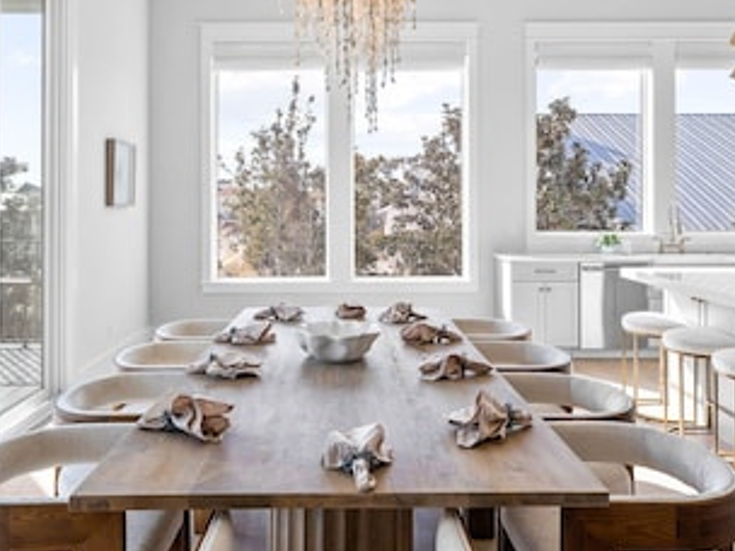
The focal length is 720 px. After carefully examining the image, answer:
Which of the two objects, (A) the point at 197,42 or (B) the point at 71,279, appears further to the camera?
(A) the point at 197,42

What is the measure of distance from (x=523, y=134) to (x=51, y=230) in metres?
3.68

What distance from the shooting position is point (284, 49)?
18.8 feet

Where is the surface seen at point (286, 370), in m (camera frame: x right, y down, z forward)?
(-0.26, 0.29, 2.31)

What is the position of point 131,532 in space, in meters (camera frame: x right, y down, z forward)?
(-0.56, 0.60, 1.76)

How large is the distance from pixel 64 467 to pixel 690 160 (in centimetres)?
556

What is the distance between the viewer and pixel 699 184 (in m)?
6.08

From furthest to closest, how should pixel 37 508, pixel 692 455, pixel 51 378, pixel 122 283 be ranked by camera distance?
pixel 122 283
pixel 51 378
pixel 692 455
pixel 37 508

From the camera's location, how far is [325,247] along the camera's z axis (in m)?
5.96

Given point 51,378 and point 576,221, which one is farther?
point 576,221

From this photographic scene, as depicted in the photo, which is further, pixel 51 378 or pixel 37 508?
pixel 51 378

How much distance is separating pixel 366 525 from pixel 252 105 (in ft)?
15.2

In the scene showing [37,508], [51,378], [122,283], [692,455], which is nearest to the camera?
[37,508]

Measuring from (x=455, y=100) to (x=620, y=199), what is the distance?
1584 millimetres

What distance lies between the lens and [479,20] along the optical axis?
5778 mm

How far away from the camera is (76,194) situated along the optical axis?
413cm

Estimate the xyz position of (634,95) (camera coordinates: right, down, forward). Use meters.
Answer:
(2.21, -1.52, 5.99)

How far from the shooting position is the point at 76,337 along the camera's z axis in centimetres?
427

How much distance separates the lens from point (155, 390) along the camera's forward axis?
240 cm

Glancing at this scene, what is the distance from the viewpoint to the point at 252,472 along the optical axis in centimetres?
146

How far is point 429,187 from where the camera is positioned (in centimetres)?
601

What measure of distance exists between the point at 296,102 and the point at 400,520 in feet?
15.0

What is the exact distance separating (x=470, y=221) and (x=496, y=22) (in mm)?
1640
